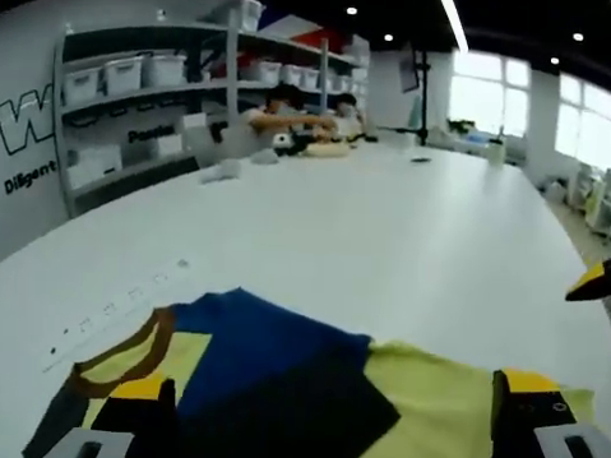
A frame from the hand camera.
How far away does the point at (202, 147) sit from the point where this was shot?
about 1.599m

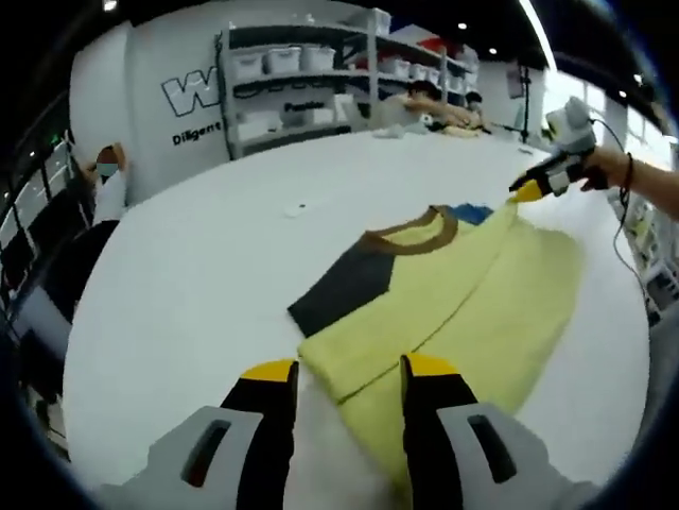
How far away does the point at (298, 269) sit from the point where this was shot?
about 0.229m

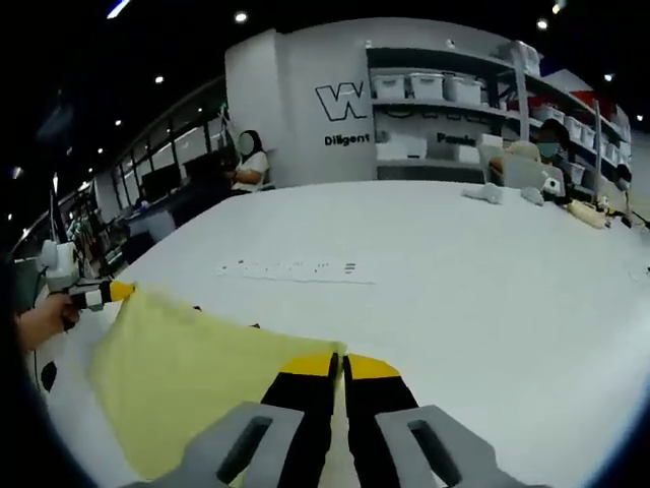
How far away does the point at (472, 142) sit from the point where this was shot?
about 1.888m

